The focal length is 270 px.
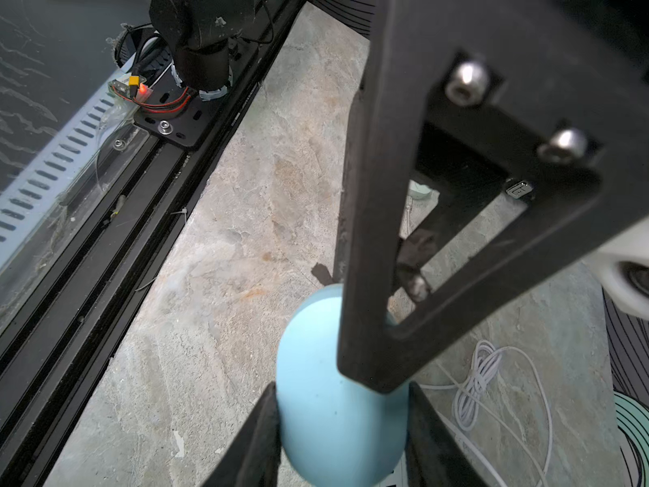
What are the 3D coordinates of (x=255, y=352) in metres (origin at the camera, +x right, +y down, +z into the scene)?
(-0.074, 0.111, 0.305)

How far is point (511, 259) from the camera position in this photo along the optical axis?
0.057m

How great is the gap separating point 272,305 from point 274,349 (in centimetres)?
4.5

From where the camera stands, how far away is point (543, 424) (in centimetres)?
39.1

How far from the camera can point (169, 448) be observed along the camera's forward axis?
0.856ft

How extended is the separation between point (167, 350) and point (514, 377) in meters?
0.466

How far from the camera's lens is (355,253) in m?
0.061

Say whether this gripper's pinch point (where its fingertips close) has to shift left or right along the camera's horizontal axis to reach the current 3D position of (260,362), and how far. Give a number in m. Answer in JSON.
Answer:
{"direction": "left", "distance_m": 0.075}

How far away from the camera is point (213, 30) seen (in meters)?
0.271

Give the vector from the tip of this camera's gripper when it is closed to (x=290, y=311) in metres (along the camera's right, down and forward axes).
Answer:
(-0.045, 0.026, 0.234)

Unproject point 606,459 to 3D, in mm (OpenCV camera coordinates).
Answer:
(440, 315, 407)

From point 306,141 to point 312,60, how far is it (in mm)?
160

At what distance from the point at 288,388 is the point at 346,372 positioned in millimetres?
26

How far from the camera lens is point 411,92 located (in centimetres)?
4.8

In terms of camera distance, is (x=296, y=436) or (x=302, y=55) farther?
(x=302, y=55)

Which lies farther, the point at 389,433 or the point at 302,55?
the point at 302,55

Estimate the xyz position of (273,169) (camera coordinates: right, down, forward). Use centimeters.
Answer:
(-6.8, -9.6, 38.1)

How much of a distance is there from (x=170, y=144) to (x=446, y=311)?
374 mm

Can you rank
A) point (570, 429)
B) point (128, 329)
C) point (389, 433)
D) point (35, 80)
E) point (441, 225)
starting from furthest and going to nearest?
1. point (570, 429)
2. point (35, 80)
3. point (128, 329)
4. point (441, 225)
5. point (389, 433)

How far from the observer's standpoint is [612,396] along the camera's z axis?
447mm

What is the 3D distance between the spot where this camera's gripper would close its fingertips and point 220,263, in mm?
260

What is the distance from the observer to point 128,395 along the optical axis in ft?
0.865

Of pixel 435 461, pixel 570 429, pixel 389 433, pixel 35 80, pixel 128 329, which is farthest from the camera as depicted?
pixel 570 429

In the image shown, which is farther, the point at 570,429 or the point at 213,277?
the point at 570,429

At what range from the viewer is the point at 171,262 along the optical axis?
0.308 metres

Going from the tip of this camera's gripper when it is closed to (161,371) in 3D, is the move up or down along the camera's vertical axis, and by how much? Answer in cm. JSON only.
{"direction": "down", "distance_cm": 6.6}

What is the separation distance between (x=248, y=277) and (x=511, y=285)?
0.299 metres
